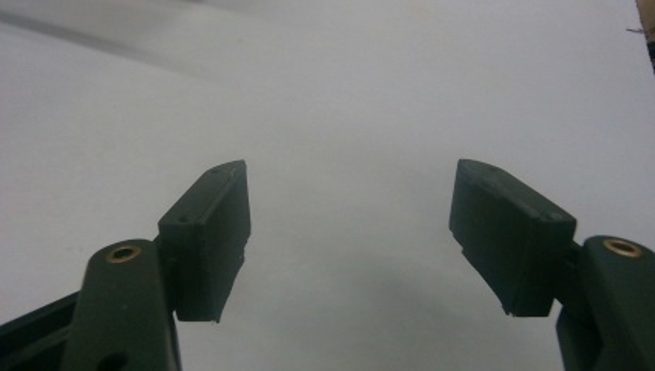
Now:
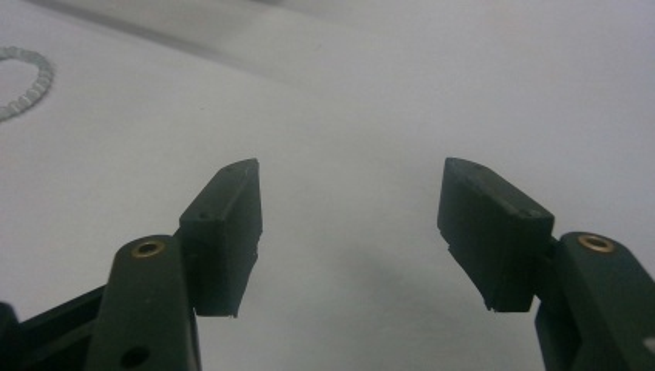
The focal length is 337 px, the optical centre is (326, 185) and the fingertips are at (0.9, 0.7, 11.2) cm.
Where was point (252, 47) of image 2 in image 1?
[174, 44]
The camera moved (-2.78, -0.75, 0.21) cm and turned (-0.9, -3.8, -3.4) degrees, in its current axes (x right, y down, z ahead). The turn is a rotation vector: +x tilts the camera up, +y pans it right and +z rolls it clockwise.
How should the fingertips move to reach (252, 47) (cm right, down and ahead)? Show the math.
Same point in image 1: (174, 44)
Lens distortion: small
Without the rotation = (174, 44) rotated by (0.9, 3.8, 3.4) degrees = (208, 34)
Parallax in x = 208 - 252 = -44 px
Pixels from centre = 208 - 326 = -118 px
Depth = (focal length · move right - pixels from centre · move ahead) / parallax = (337 · (-2.78) - (-118) · 0.21) / (-44) = (-936.86 - (-24.78)) / (-44) = -912.08 / (-44) = 20.7 cm
Right of the camera = (x - centre x) · depth / focal length = (252 - 326) · 20.7 / 337 = -4.5 cm
Down from the camera = (y - centre y) · depth / focal length = (47 - 185) · 20.7 / 337 = -8.5 cm
Offset = (right, down, depth) - fingertips = (-4.5, -8.5, 20.7) - (0.9, 0.7, 11.2) = (-5.4, -9.2, 9.5) cm
Would the fingertips close on that exact spot? no
